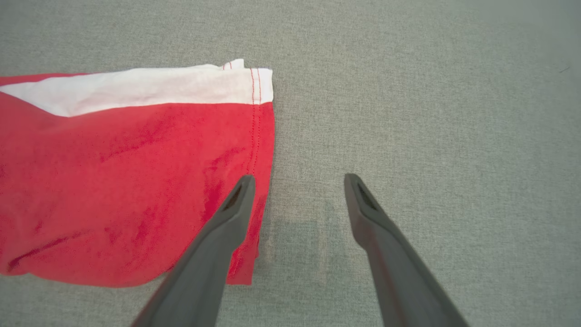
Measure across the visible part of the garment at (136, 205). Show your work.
Real size: about 15.7 cm
Edges: (134, 69), (138, 283)
Size in pixels = sqrt((138 - 134)^2 + (283 - 69)^2) = 214 px
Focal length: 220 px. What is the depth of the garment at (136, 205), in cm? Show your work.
Distance from the camera = focal length * real size / size in pixels = 220 * 15.7 / 214 = 16.1 cm
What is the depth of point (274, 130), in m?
0.190
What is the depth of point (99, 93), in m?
0.167
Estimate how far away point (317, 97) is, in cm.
20.3
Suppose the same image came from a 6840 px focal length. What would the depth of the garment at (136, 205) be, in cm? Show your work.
Distance from the camera = focal length * real size / size in pixels = 6840 * 15.7 / 214 = 501.8 cm
